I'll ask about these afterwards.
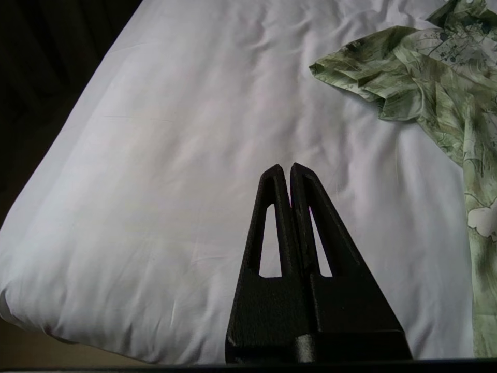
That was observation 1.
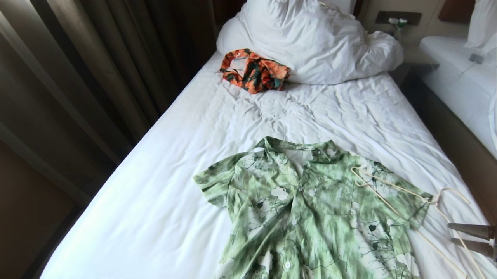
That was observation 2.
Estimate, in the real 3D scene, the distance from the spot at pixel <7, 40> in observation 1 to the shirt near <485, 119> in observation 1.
141.0 centimetres

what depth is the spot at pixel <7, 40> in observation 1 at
116.8 centimetres

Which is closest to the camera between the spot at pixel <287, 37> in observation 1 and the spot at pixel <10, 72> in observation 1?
the spot at pixel <287, 37> in observation 1

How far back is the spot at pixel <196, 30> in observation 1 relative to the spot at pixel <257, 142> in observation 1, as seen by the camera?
14.6 centimetres

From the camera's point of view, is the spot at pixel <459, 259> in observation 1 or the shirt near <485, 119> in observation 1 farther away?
the shirt near <485, 119> in observation 1

